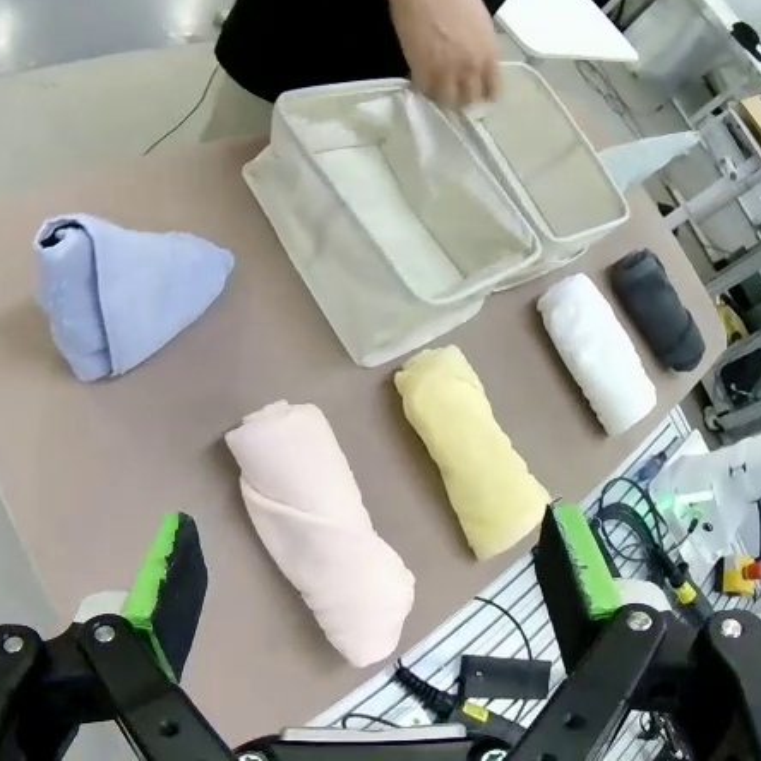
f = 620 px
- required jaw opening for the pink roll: 9 cm
